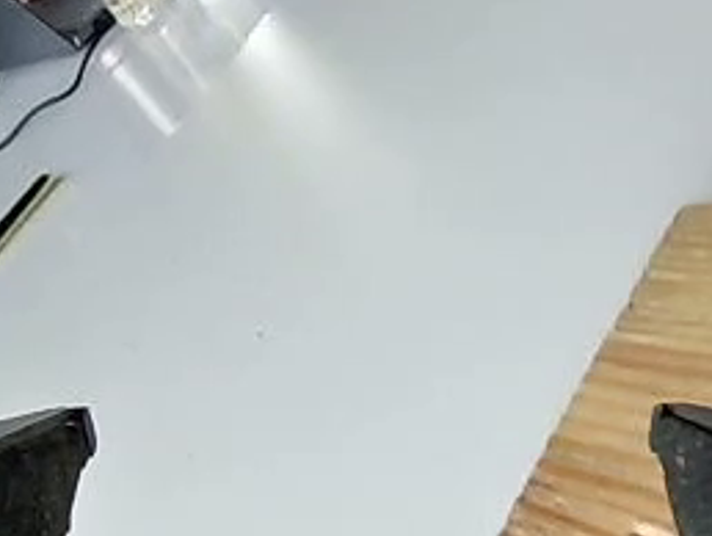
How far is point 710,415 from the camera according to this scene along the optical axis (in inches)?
3.55

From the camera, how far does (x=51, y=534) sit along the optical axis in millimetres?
89

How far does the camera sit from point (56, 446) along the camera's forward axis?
0.091 m

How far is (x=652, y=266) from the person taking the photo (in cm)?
24.5

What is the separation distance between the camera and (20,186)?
2.219 ft

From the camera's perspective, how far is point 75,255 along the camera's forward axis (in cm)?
52.6

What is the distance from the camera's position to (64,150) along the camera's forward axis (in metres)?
0.680

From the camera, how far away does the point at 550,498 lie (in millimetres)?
207
